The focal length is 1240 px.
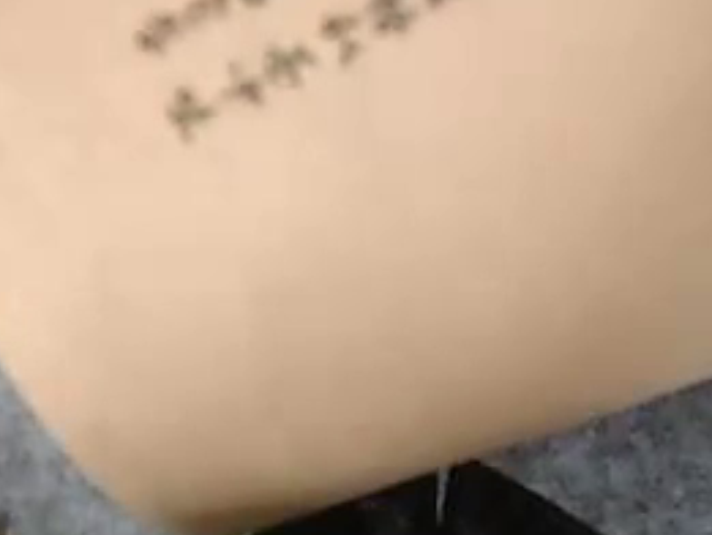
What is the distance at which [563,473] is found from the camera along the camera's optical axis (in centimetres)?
13.7

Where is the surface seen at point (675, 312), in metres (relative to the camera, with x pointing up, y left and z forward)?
(-0.003, -0.022, 0.084)

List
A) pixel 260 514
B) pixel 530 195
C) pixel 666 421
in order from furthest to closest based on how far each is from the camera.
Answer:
pixel 666 421, pixel 260 514, pixel 530 195

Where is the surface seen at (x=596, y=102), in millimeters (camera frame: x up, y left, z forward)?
(10, -15, 77)

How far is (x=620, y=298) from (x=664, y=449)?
0.058 metres

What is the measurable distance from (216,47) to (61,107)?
13 millimetres

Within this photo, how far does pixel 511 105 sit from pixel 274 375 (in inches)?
1.11

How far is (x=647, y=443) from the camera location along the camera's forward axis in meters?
0.136

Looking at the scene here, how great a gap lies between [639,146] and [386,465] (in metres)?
0.036

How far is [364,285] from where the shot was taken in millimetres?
87

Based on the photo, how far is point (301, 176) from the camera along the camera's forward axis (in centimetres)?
8.5

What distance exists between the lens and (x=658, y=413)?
0.446 ft

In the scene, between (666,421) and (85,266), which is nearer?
(85,266)

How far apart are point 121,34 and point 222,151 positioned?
0.010m

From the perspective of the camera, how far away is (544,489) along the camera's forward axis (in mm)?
137

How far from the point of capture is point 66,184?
91 millimetres

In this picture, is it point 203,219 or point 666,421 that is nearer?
point 203,219

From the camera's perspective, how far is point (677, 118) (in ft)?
0.251

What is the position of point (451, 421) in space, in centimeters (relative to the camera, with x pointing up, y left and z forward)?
(-1.2, -0.7, 9.4)

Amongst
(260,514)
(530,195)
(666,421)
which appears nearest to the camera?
(530,195)

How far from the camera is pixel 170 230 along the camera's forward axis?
0.293 ft

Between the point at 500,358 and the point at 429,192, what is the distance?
1.4 centimetres

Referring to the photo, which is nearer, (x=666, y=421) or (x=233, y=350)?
(x=233, y=350)
